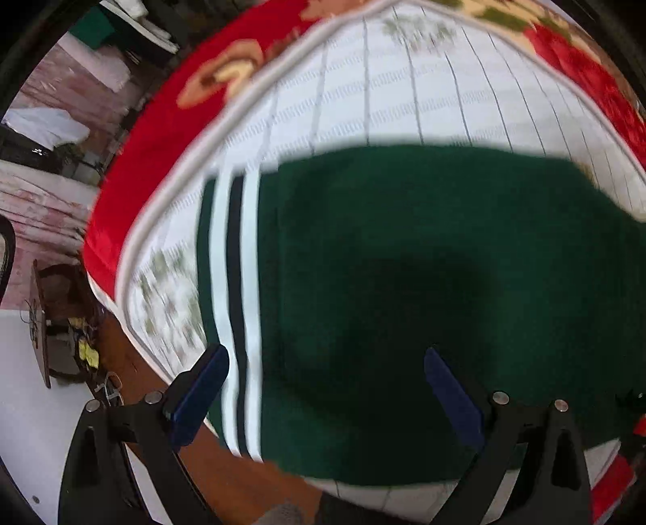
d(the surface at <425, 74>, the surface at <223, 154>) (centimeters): 22.8
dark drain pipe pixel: Not in view.
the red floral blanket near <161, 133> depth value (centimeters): 25.1
